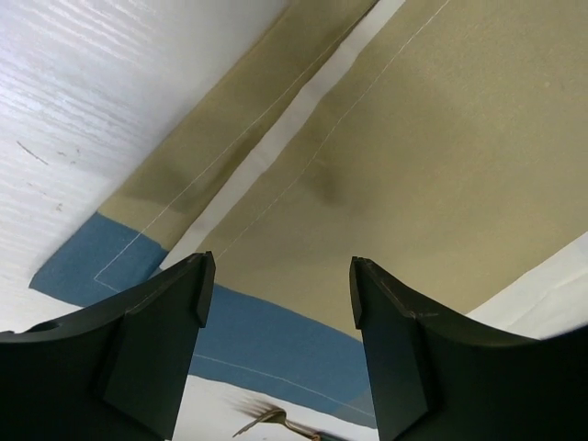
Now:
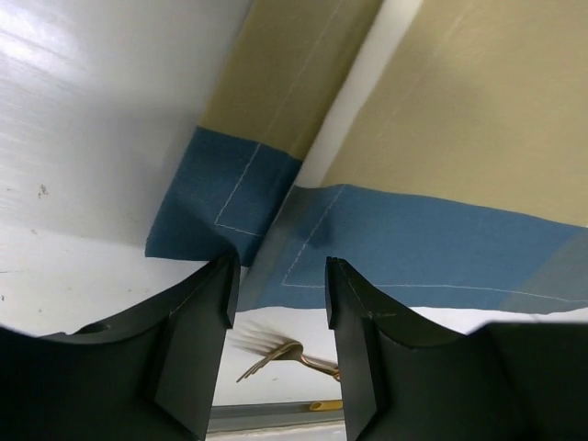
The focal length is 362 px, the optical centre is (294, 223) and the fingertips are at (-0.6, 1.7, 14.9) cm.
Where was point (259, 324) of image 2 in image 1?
[251, 394]
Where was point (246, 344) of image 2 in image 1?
[241, 407]
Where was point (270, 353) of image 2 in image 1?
[260, 416]
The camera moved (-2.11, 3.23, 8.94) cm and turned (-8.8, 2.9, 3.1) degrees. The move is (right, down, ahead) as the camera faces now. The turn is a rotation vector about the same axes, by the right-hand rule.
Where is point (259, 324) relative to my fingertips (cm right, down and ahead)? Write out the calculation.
Match in image 1: (251, 394)
Lens distortion: small
Corrected for the turn = (251, 394) rotated by (8.8, -2.9, -3.1) degrees = (243, 333)
Disparity in x = 243 − 259 = -16 px
Pixels from centre = 243 − 294 = -51 px
Depth = (focal length × move right − pixels from centre × move ahead) / disparity = (362 × (-2.11) − (-51) × 8.94) / (-16) = (-763.82 − (-455.94)) / (-16) = -307.88 / (-16) = 19.2 cm
Right of the camera = (x − centre x) × depth / focal length = (259 − 294) × 19.2 / 362 = -1.9 cm
Down from the camera = (y − centre y) × depth / focal length = (324 − 223) × 19.2 / 362 = 5.4 cm
Offset = (right, down, depth) − fingertips = (-1.9, 5.4, 19.2) − (-0.6, 1.7, 14.9) = (-1.3, 3.7, 4.3) cm
Between the fingers? no
